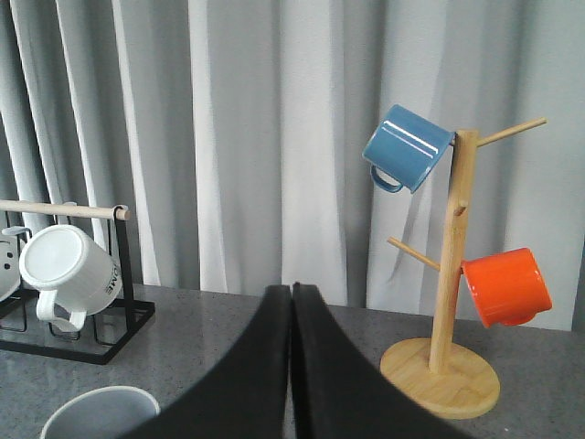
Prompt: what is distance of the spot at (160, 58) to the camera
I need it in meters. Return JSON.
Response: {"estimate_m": 0.659}

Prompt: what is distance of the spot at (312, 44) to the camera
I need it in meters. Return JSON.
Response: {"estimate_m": 0.589}

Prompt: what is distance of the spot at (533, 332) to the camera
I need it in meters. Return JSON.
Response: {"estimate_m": 0.623}

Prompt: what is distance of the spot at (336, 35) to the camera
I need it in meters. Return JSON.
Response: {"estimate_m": 0.577}

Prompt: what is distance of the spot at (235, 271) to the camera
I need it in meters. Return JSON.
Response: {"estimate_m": 0.731}

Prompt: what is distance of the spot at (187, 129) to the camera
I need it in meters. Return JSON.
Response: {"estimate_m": 0.696}

